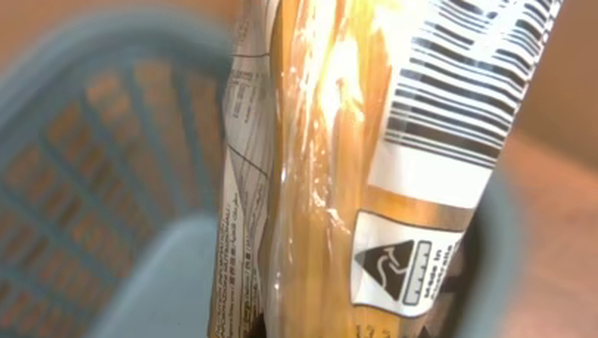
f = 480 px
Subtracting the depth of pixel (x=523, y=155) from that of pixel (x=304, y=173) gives -52.6 centimeters.
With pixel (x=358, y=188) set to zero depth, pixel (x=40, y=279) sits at 29.6 centimeters.
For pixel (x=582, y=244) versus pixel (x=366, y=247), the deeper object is pixel (x=582, y=244).
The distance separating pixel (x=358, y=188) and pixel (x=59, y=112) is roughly 29.8 centimeters.
